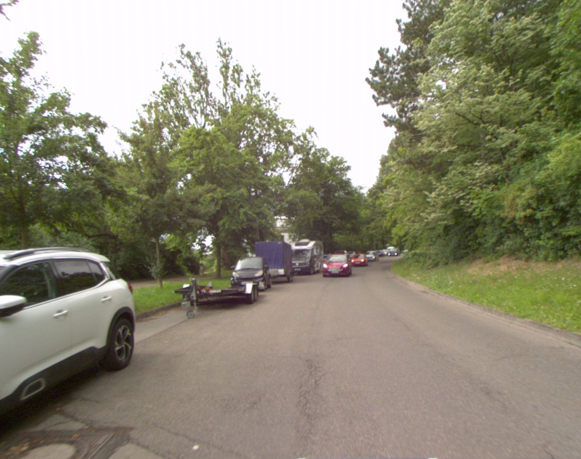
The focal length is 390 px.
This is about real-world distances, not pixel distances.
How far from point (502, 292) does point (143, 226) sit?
12.6 metres

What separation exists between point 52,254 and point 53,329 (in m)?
20.1

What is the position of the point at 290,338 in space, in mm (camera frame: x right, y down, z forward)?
(-9, 2215, 7681)

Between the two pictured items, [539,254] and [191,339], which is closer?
[191,339]

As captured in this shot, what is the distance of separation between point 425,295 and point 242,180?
665 inches

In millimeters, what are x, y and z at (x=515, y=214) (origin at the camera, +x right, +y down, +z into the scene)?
(7599, -481, 12978)

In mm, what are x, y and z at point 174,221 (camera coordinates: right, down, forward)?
(-4640, -251, 15759)

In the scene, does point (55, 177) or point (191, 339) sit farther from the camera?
point (55, 177)

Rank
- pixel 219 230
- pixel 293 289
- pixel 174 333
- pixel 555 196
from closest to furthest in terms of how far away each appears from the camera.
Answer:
pixel 174 333
pixel 555 196
pixel 293 289
pixel 219 230

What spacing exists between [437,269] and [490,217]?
134 inches

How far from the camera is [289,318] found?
10.1m

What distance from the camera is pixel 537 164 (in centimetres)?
1217

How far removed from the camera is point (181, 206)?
16540 mm

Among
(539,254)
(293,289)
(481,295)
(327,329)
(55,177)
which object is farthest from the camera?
(293,289)

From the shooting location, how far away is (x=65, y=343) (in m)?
4.12

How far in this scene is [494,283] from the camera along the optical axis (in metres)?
11.4

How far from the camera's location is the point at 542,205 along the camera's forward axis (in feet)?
38.2

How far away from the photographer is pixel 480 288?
36.7ft

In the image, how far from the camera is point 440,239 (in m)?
22.2

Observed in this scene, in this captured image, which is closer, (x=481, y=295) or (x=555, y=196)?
(x=481, y=295)

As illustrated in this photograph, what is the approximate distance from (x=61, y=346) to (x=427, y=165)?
20148 mm

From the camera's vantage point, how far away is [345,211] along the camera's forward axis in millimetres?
50019

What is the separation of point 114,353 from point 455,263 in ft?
53.7
